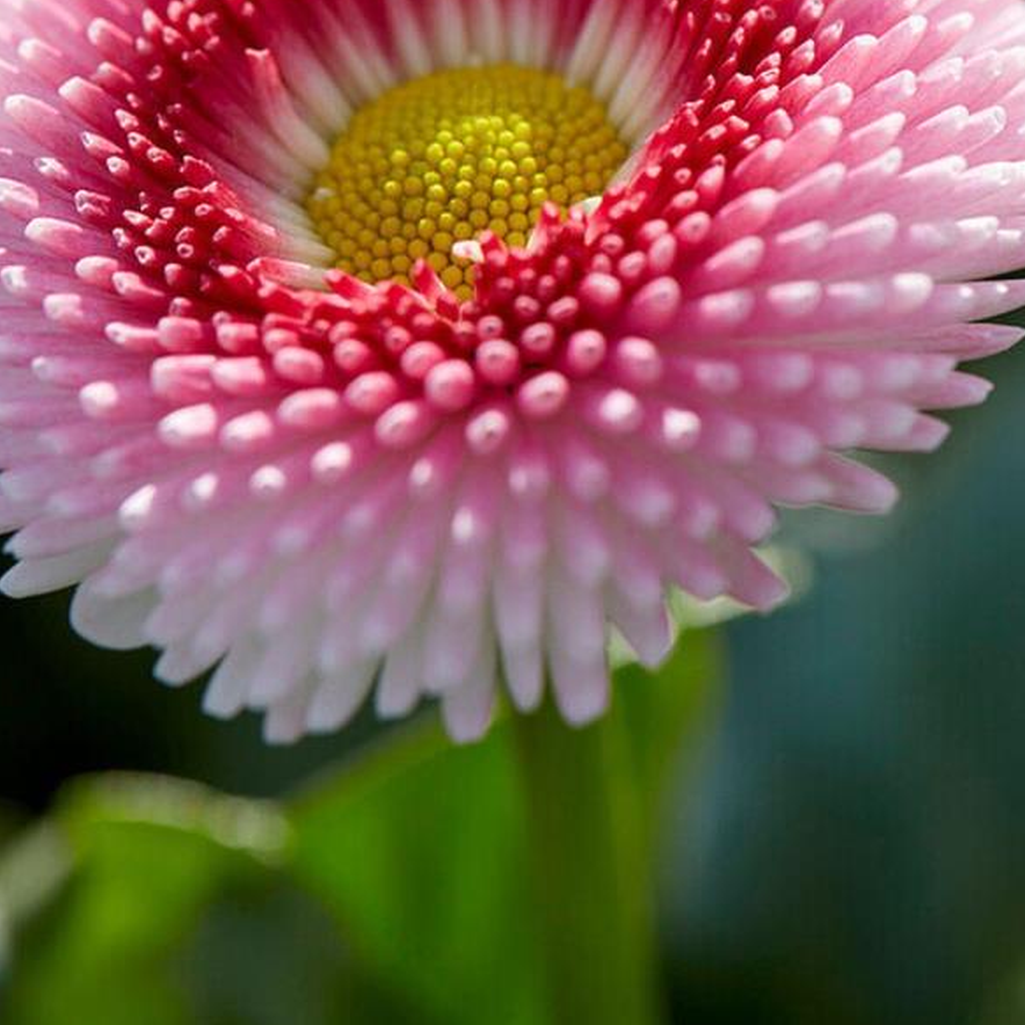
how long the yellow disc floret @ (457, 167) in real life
0.01m.
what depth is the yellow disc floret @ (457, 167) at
0.12m.
